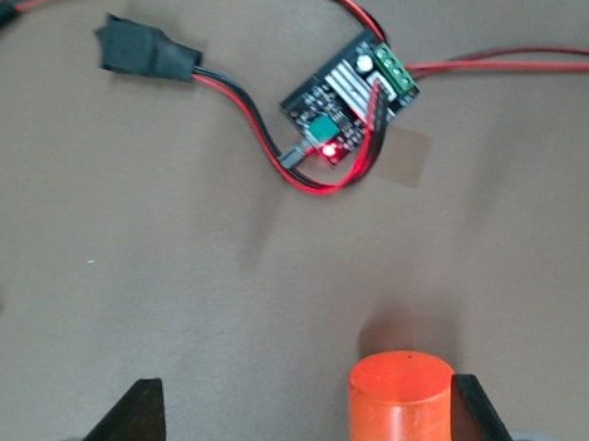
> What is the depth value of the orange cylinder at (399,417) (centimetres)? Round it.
Around 19 centimetres.
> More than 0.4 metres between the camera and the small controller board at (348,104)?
No.
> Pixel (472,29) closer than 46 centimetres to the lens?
Yes.
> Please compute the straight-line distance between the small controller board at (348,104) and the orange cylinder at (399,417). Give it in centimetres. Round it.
Around 13 centimetres.
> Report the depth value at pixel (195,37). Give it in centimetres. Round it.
Around 20 centimetres.
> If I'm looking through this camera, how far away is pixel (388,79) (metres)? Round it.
Around 0.20 metres.
